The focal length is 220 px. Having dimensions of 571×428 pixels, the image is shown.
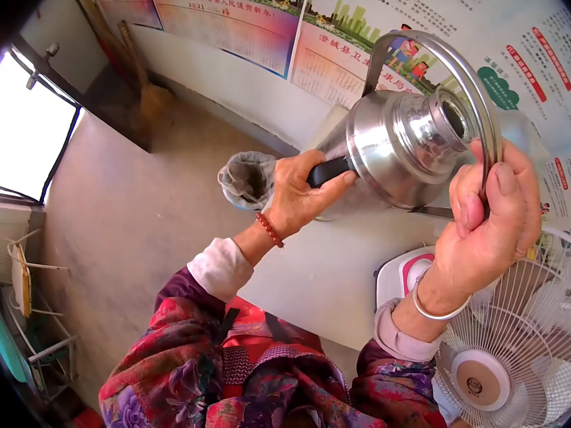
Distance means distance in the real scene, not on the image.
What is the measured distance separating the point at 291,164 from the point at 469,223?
0.173 metres

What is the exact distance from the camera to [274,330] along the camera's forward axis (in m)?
0.438

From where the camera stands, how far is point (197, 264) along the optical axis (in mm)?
269

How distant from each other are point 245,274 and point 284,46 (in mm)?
518

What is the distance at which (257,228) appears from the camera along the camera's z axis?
27.1cm

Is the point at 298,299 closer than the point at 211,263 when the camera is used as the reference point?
No

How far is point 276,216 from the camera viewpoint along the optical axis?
25.7cm

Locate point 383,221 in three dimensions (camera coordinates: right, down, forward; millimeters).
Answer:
(239, 20, 498)

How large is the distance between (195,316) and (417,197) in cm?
29.2

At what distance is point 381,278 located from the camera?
1.573ft

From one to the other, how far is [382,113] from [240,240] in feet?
0.724

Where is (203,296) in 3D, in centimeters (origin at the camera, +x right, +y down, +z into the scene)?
(-10.6, 10.4, 25.1)

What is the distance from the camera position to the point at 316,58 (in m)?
0.417

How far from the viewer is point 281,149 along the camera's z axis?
115.5 centimetres

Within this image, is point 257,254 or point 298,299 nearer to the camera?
point 257,254

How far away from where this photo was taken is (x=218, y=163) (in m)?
1.167

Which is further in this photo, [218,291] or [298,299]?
[298,299]

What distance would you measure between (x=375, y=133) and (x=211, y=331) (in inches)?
11.82

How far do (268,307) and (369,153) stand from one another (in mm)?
440

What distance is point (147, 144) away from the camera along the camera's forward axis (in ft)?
3.557

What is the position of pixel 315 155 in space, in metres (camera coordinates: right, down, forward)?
(0.032, -0.062, 0.225)
